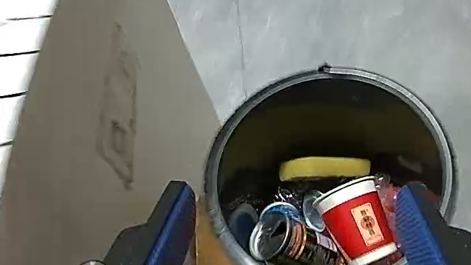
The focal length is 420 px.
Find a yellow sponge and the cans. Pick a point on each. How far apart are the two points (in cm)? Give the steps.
Yellow sponge: at (323, 167), depth ≈ 48.2 cm
Cans: at (290, 244), depth ≈ 38.2 cm
Difference in the image plane ≈ 6.7 cm
Depth difference = 48.2 − 38.2 = 10.0 cm
Distance = √(difference in the image plane² + depth difference²) = √(6.7² + 10.0²) = 12.0 cm
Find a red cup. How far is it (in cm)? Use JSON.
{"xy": [360, 222], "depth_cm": 38.7}
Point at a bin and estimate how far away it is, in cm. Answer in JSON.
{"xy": [436, 138], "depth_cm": 38.9}
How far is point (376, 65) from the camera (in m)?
1.287
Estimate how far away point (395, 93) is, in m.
0.422
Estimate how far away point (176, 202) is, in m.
0.106
